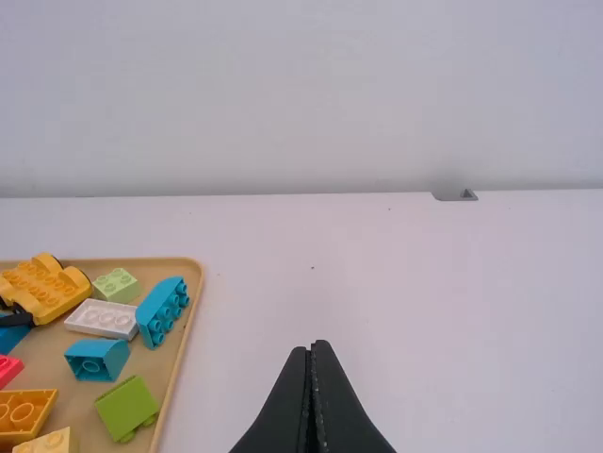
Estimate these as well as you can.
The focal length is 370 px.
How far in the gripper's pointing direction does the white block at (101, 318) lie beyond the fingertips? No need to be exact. Around 19 centimetres forward.
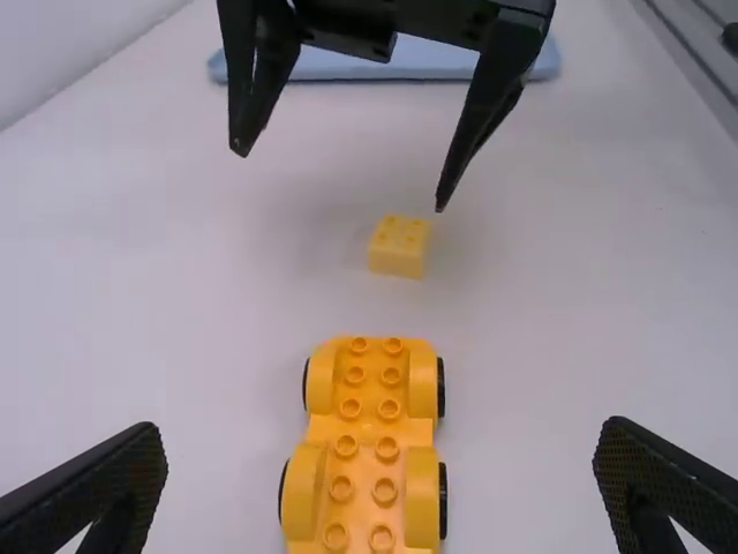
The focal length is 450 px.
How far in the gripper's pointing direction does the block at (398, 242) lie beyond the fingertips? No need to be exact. Around 17 centimetres forward.
